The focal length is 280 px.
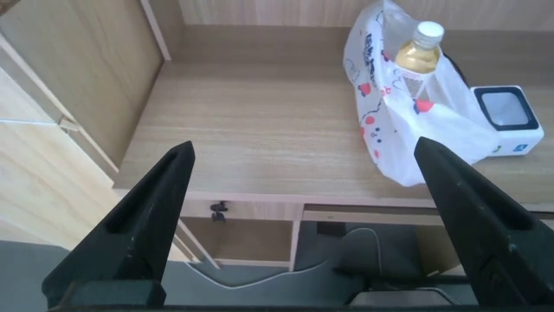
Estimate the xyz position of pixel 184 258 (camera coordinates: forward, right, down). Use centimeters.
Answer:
(95.1, -29.3, 32.2)

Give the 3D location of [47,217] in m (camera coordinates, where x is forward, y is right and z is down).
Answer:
(0.729, -0.572, 0.145)

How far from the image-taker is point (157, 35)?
0.570 m

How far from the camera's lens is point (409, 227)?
1.105 metres

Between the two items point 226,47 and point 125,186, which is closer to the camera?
point 125,186

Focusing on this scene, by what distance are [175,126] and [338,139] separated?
0.288 metres

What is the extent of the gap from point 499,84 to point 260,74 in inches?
19.13

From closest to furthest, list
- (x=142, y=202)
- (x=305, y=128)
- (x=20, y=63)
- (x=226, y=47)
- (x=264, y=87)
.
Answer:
1. (x=142, y=202)
2. (x=20, y=63)
3. (x=305, y=128)
4. (x=264, y=87)
5. (x=226, y=47)

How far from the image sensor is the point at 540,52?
63.7cm

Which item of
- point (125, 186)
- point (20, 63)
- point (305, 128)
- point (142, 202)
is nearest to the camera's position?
point (142, 202)

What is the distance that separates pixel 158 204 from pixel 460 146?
0.365 m

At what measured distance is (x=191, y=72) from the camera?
1.969 ft

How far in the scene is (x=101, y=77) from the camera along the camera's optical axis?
0.449 m

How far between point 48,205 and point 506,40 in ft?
3.659

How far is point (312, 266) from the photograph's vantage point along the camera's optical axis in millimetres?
1033

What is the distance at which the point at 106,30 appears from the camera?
448 mm

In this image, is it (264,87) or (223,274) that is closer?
(264,87)

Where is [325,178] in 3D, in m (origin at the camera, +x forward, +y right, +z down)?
(0.457, 0.080, 0.028)

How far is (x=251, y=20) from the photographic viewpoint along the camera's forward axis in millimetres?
679

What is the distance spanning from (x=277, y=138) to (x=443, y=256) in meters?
0.734

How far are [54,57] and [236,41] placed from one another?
1.253 feet

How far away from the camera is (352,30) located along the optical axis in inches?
22.09

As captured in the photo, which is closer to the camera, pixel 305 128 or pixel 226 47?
pixel 305 128
